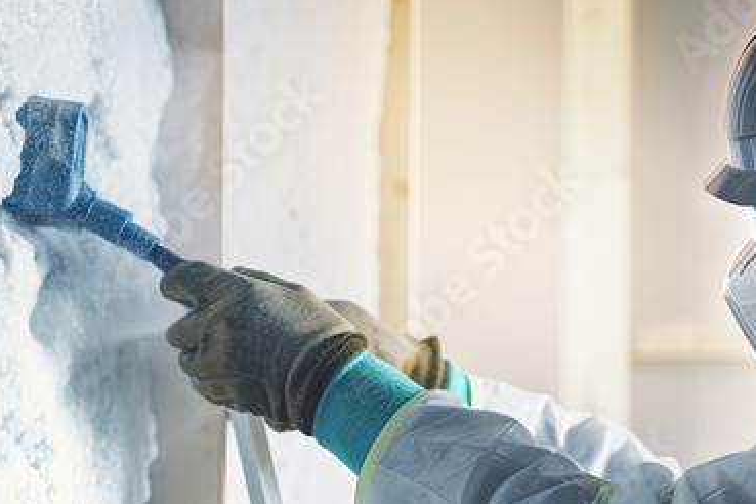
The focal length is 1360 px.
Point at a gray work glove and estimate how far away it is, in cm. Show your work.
Position in the image: (257, 343)
Opposite edges: (160, 285), (328, 384)
Apparent span = sqrt((328 - 160)^2 + (384 - 285)^2) = 195 px
Real span: about 16.0 cm
Distance = focal length * real span / apparent span = 1360 * 16.0 / 195 = 111.6 cm
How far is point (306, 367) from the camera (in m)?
1.097
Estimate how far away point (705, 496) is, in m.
0.962
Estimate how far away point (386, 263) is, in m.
1.754
